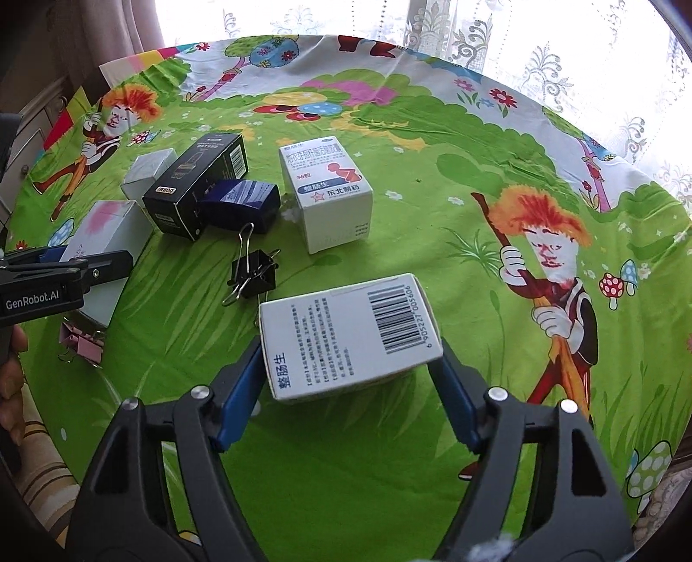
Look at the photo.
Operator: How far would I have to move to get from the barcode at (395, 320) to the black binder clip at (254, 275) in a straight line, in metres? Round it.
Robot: They're about 0.07 metres apart.
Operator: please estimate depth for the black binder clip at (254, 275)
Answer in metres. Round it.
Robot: The camera is 0.13 metres from the black binder clip at (254, 275).
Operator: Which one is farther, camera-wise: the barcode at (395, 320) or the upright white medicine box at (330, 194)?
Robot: I think the upright white medicine box.
